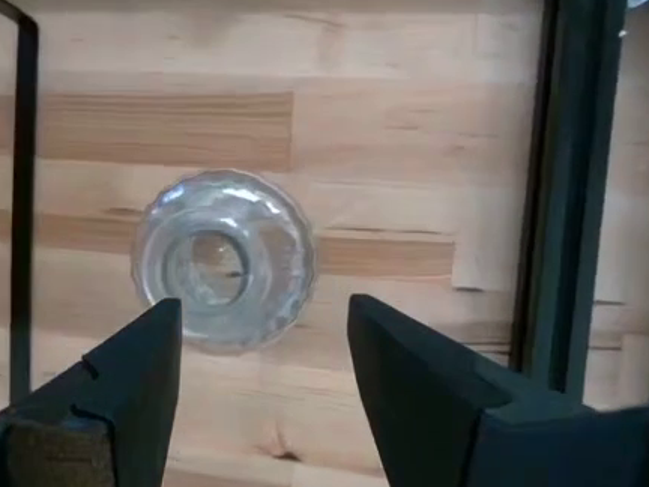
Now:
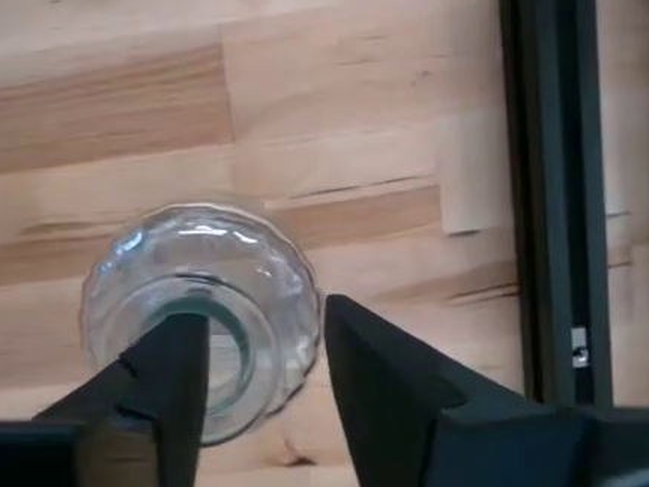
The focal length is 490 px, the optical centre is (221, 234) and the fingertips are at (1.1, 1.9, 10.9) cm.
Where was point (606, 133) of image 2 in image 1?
[608, 224]
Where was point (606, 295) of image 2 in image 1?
[584, 366]
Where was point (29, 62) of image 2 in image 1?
[141, 80]
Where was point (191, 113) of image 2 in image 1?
[258, 143]
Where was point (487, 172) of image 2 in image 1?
[499, 241]
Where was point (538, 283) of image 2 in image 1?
[525, 344]
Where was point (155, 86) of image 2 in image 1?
[235, 116]
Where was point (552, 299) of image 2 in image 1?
[534, 360]
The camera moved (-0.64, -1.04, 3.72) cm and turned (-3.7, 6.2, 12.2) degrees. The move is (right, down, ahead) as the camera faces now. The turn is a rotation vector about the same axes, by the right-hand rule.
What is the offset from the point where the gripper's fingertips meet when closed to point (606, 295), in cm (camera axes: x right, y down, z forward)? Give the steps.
Same point in image 1: (584, 366)
Lens distortion: small
With the camera's turn undone = (584, 366) rotated by (3.7, -6.2, -12.2) degrees = (519, 257)
Disparity in x = 519 − 606 = -87 px
Pixels from centre = 519 − 221 = 298 px
Depth = (focal length × move right − pixels from centre × move ahead) ÷ disparity = (490 × (-0.64) − 298 × 3.72) ÷ (-87) = (-313.6 − 1108.56) ÷ (-87) = -1422.16 ÷ (-87) = 16.3 cm
Right of the camera ≈ 13.0 cm
Down from the camera ≈ 2.1 cm
Offset = (right, down, depth) − fingertips = (13.0, 2.1, 16.3) − (1.1, 1.9, 10.9) = (11.9, 0.2, 5.4) cm
Between the fingers? no
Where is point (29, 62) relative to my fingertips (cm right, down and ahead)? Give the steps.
Same point in image 1: (141, 80)
Lens distortion: small, but the shift is too small to rely on once the turn is undone
Depth by eye ≈ 18.1 cm
Right of the camera = (x − centre x) × depth ÷ focal length = (29 − 221) × 18.1 ÷ 490 = -7.1 cm
Down from the camera = (y − centre y) × depth ÷ focal length = (62 − 234) × 18.1 ÷ 490 = -6.4 cm
Offset = (right, down, depth) − fingertips = (-7.1, -6.4, 18.1) − (1.1, 1.9, 10.9) = (-8.2, -8.3, 7.2) cm
Between the fingers? no
